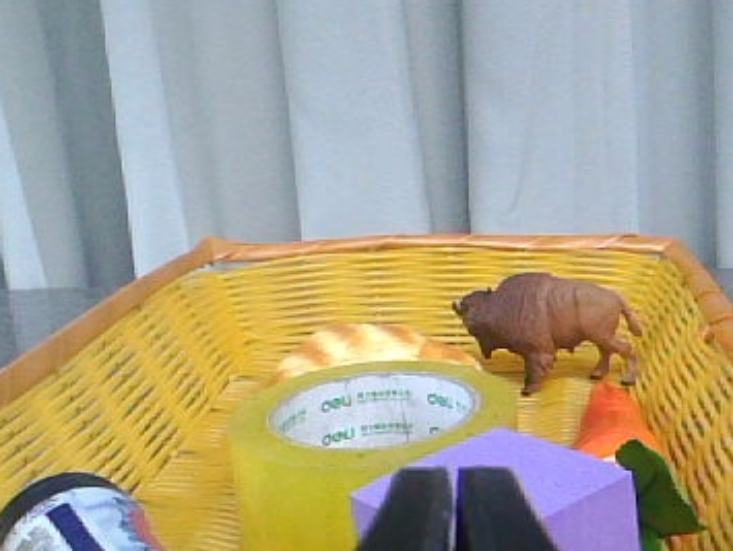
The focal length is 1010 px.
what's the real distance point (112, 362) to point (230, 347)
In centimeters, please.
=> Roughly 11.7 cm.
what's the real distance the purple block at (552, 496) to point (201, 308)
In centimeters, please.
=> Roughly 31.4 cm.
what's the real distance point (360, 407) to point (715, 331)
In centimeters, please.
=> Roughly 15.5 cm.
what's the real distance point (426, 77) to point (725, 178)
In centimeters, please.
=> Roughly 23.3 cm.
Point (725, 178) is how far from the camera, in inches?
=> I'd estimate 28.7 in.
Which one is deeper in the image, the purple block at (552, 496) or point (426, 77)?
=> Looks like point (426, 77).
